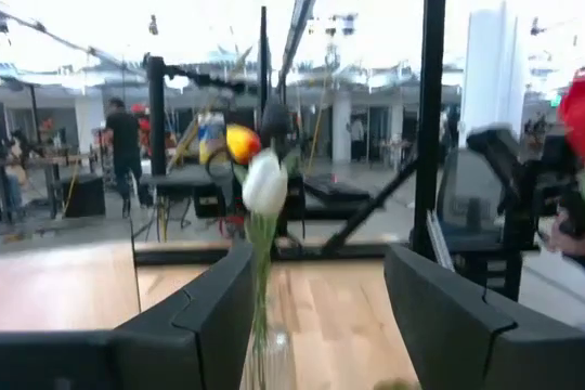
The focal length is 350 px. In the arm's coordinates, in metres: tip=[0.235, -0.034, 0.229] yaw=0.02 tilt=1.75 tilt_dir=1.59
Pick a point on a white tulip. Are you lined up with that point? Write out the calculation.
White tulip: at (263, 191)
Where the gripper would land if it went straight down: below the picture
Error right in the picture ~ -0.032 m
Error up in the picture ~ 0.163 m
Picture right, in the arm's axes = (cos(yaw), sin(yaw)) = (cos(0.02), sin(0.02)) = (1.000, 0.020)
Picture up, in the arm's axes = (-sin(yaw), cos(yaw)) = (-0.020, 1.000)
Move = error right * picture right + error up * picture up = -0.032 * (1.000, 0.020) + 0.163 * (-0.020, 1.000) = (-0.035, 0.162) m
New position = tip + move = (0.235, -0.034) + (-0.035, 0.162) = (0.200, 0.128) m
Distance to move = sqrt((-0.035)**2 + 0.162**2) = 0.166 m
Lined up (within 0.02 m)? 0.166 >= 0.02, so no
